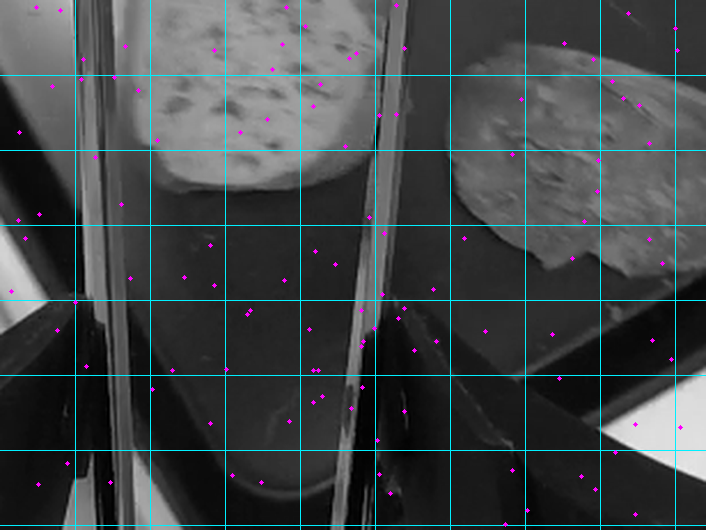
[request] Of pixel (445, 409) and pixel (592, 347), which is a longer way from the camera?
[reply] The farther one is pixel (592, 347).
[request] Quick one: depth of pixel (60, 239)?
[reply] Looks like 24.2cm.
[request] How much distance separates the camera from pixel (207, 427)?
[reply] 26.8cm, roughly.
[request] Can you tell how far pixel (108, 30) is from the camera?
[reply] 24.0cm.
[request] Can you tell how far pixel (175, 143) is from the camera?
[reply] About 22.9cm.
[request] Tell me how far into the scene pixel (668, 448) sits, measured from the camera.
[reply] Roughly 30.3cm.
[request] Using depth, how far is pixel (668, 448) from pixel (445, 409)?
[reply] My estimate is 22.4cm.
